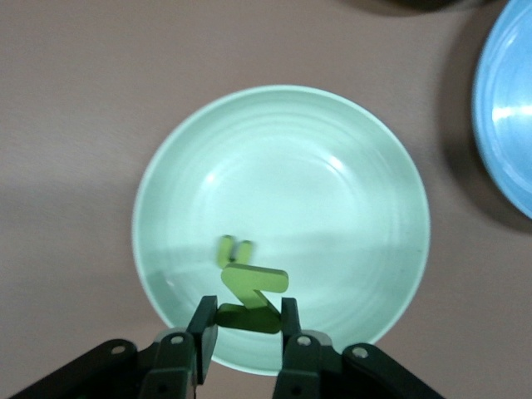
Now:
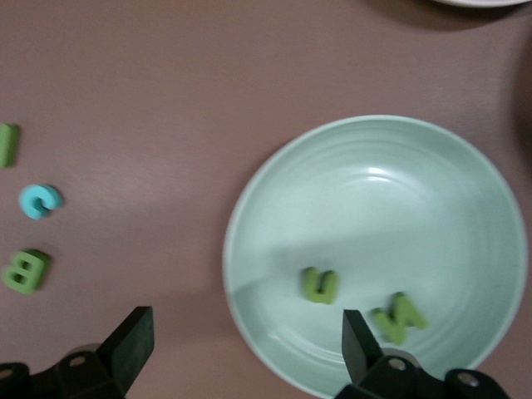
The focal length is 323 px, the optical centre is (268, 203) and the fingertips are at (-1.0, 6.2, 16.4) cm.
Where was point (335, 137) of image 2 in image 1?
[260, 106]
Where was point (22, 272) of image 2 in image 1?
out of view
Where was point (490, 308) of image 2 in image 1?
[394, 291]
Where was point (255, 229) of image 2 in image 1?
[171, 192]
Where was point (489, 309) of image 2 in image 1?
[393, 292]
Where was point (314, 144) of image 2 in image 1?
[238, 110]
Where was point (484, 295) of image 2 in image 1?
[391, 278]
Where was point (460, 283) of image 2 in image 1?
[371, 265]
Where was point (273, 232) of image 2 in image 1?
[191, 197]
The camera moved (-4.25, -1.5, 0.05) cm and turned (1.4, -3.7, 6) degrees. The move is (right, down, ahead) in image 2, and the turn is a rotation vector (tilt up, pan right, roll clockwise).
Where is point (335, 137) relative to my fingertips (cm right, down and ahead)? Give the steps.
Same point in image 1: (260, 106)
Lens distortion: small
With the camera's turn undone = (260, 106) rotated by (-1.4, 3.7, -6) degrees = (271, 115)
Shift in x = 271 - 335 = -64 px
Pixels from centre = 271 - 268 = 3 px
Depth = (focal length * move right - pixels from centre * move ahead) / shift = (323 * (-4.25) - 3 * 0.05) / (-64) = (-1372.75 - 0.15) / (-64) = -1372.9 / (-64) = 21.5 cm
Right of the camera = (x - centre x) * depth / focal length = (335 - 268) * 21.5 / 323 = 4.5 cm
Down from the camera = (y - centre y) * depth / focal length = (137 - 203) * 21.5 / 323 = -4.4 cm
From the fingertips = (right, down, depth) - fingertips = (4.5, -4.4, 21.5) - (-1.0, 6.2, 16.4) = (5.5, -10.6, 5.1) cm
Between the fingers? no
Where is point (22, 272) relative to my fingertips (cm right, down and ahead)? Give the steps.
Same point in image 1: out of view, so can't triangulate
Depth by eye ≈ 23.9 cm
Right of the camera ≈ -18.4 cm
Down from the camera ≈ 5.2 cm
From the fingertips = (right, down, depth) - fingertips = (-18.4, 5.2, 23.9) - (-1.0, 6.2, 16.4) = (-17.4, -1.0, 7.5) cm
Between the fingers? no
